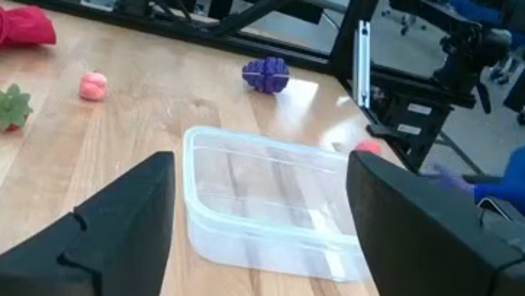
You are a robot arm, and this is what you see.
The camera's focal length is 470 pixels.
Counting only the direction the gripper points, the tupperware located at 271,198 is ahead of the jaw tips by 10.9 in.
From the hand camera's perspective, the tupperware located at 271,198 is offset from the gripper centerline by 7.1 in down.
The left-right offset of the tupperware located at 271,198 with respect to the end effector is 1.3 in right.
